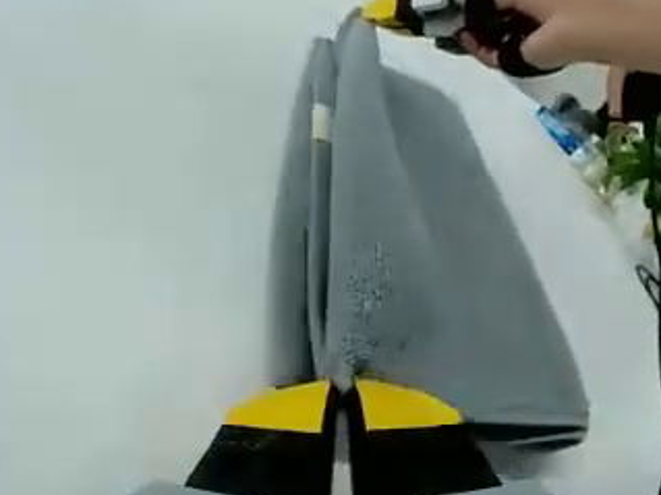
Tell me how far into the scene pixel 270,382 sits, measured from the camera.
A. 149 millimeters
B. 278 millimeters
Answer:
A
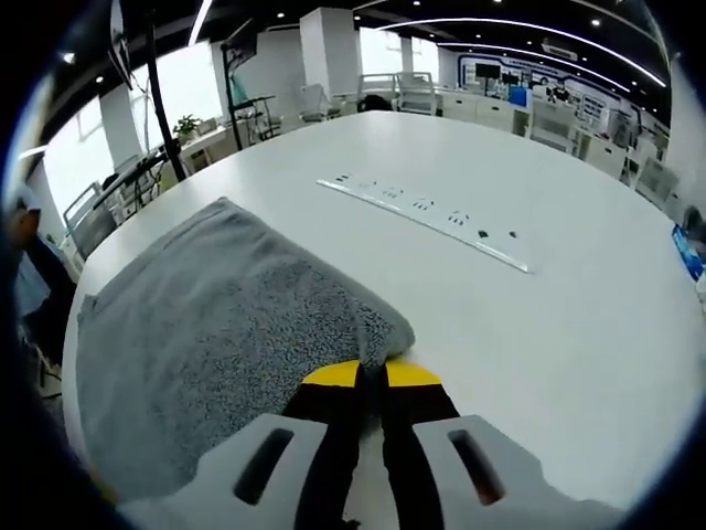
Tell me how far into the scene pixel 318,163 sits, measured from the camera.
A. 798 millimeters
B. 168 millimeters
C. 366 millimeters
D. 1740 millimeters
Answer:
C
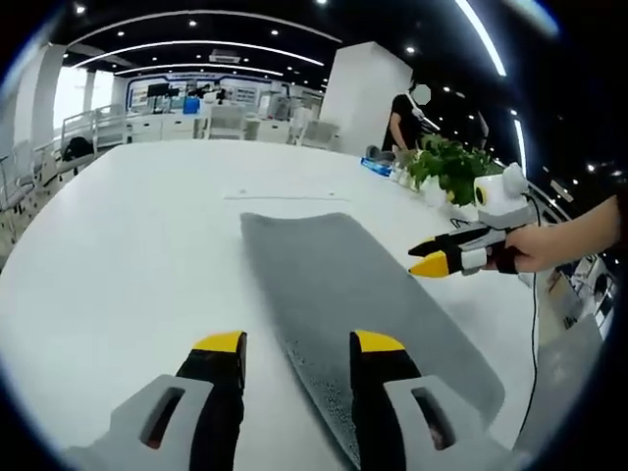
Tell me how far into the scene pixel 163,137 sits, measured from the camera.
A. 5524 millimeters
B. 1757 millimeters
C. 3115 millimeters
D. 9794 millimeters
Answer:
B
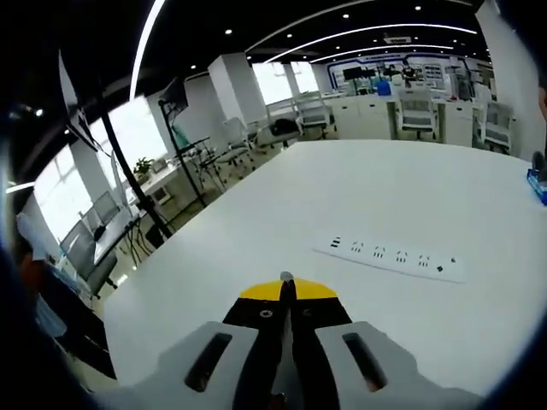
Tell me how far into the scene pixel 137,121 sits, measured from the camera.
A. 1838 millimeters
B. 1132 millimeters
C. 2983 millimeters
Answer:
C
